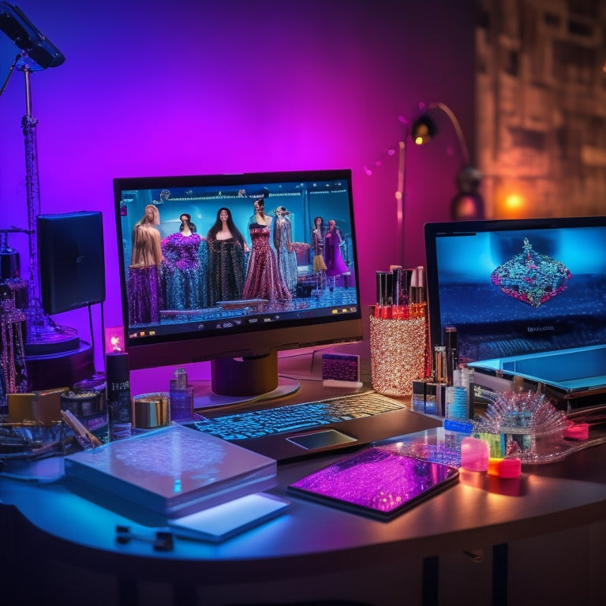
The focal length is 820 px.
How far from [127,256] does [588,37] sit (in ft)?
5.82

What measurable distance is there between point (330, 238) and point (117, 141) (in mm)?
522

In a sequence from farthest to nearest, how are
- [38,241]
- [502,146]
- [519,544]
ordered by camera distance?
[502,146], [519,544], [38,241]

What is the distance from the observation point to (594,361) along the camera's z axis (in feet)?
5.67

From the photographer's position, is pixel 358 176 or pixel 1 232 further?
pixel 358 176

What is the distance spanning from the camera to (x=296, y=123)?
6.83 ft

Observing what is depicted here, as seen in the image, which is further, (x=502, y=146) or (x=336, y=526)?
(x=502, y=146)

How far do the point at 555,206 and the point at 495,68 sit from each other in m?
0.49

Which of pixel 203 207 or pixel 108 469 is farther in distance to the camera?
pixel 203 207

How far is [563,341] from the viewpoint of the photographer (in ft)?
5.90

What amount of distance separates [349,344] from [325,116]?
24.2 inches

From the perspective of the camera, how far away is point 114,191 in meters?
1.58

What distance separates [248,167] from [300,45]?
0.34 meters

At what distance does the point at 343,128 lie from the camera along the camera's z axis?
2168mm

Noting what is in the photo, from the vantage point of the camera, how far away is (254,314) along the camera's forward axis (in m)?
1.72

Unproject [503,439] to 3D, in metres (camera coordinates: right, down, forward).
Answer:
(0.32, 0.22, 1.30)

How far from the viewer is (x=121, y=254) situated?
62.3 inches

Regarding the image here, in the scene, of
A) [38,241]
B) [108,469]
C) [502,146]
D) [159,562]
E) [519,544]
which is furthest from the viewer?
[502,146]

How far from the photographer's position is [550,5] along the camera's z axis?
2508 mm

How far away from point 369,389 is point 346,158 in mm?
680

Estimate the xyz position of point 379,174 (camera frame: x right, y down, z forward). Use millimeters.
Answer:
(210, -350, 2246)

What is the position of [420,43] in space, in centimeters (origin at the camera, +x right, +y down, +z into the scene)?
(32, -71, 226)

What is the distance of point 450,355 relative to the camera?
164cm
